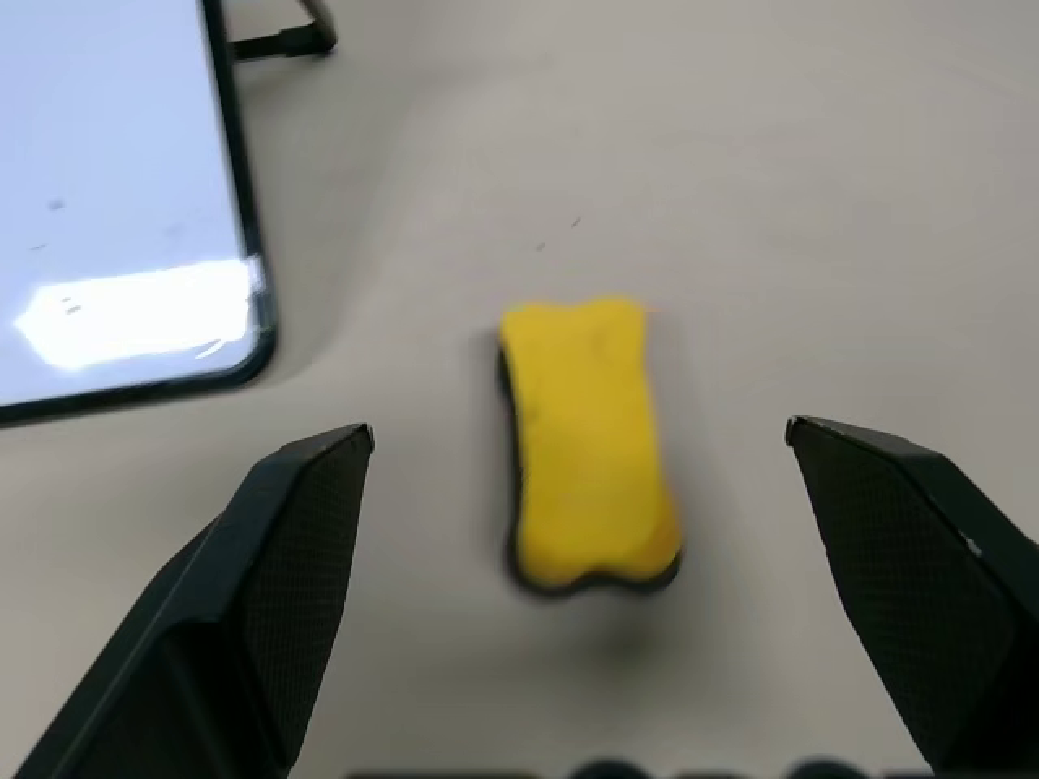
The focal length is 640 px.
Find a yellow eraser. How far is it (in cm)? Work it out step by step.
Location: (588, 443)
Edge pixels: (582, 304), (596, 586)
Size in the image = √((596 − 582)² + (586 − 304)²) = 282 px
Actual size ≈ 6.8 cm
Distance from the camera = focal length × actual size ÷ size in the image = 640 × 6.8 ÷ 282 = 15.4 cm
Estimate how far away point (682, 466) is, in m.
0.154
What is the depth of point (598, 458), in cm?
14.6
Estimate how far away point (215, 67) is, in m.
0.163
